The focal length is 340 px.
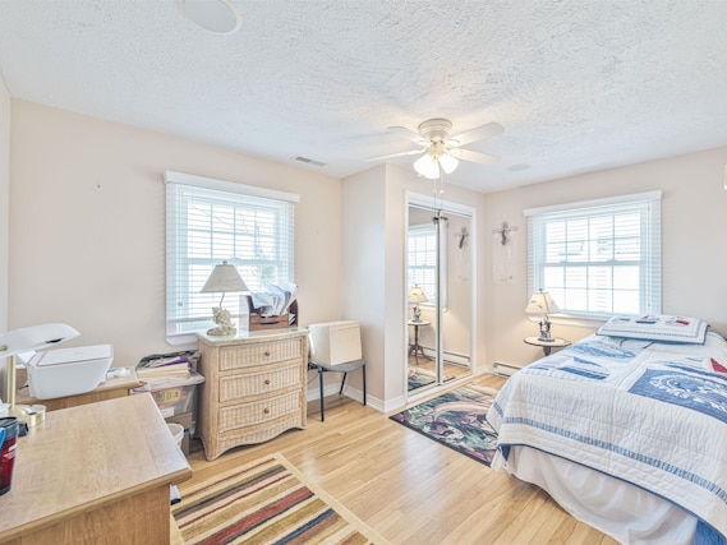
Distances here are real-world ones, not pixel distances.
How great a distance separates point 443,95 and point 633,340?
107 inches

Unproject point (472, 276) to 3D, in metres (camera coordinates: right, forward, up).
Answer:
(1.42, 4.47, -0.05)

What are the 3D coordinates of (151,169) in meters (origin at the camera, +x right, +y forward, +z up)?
(-1.67, 2.75, 0.82)

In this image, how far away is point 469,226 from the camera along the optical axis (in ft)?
14.9

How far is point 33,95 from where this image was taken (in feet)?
7.27

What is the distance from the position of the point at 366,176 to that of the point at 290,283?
1.38 meters

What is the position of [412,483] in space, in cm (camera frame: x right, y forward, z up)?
(32, 225, -138)

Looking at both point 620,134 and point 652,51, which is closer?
point 652,51

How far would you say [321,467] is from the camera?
2432 mm

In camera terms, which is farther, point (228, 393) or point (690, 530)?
point (228, 393)

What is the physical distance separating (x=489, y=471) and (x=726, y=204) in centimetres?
310

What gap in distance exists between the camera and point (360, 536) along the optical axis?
1795mm

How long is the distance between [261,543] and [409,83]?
2.62 metres

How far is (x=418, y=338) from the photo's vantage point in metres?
4.64

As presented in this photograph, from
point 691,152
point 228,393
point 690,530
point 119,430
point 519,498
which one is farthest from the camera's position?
point 691,152

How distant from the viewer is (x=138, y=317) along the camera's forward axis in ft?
8.86

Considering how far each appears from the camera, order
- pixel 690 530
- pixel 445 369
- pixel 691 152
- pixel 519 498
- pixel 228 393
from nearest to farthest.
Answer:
pixel 690 530
pixel 519 498
pixel 228 393
pixel 691 152
pixel 445 369

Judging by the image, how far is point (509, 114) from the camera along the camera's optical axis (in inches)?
93.6

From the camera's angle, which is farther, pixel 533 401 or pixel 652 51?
pixel 533 401

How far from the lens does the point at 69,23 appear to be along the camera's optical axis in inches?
62.7

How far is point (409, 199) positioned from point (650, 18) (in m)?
2.33

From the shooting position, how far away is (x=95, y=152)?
2523 mm

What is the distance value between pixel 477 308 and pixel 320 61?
359 centimetres
